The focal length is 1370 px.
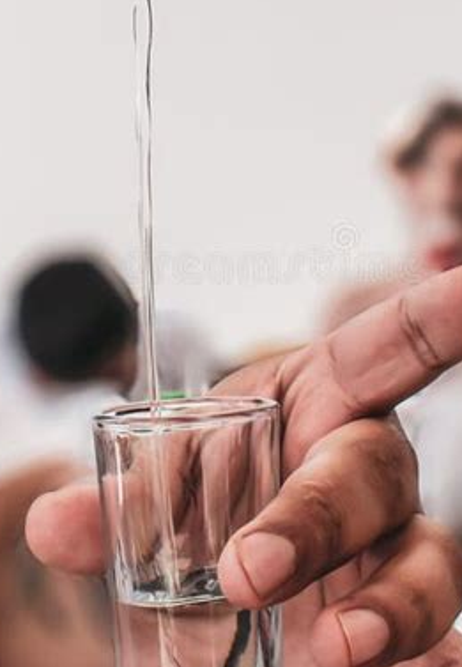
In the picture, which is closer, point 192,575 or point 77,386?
point 192,575

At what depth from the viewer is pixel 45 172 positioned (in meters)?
3.42

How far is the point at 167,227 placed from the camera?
634mm

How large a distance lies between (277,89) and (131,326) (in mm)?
2128

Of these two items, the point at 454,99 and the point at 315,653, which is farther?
the point at 454,99

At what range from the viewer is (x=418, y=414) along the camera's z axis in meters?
0.57

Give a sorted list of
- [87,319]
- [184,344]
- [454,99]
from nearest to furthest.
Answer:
[184,344]
[87,319]
[454,99]

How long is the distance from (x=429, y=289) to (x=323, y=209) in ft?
4.90

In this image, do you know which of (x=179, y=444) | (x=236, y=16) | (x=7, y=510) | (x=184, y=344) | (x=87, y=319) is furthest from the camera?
(x=236, y=16)

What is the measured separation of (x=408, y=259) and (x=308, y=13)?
234 cm

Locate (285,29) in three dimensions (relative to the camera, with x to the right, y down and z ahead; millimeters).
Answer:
(104, -577, 2574)

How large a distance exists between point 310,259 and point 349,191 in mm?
906

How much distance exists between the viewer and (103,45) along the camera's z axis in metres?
2.58

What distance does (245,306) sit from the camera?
1427 mm

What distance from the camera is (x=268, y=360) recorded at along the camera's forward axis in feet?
1.65

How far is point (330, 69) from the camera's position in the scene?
2857 millimetres

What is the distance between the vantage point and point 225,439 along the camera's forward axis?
409 millimetres

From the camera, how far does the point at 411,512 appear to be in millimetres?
474

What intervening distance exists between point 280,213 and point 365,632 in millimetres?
1206

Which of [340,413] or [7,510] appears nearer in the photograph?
[340,413]

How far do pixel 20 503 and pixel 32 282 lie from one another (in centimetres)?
87

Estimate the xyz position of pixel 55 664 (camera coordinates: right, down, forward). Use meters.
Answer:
(-0.12, 0.24, 1.00)

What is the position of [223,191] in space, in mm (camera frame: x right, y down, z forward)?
(-6, -121, 1171)
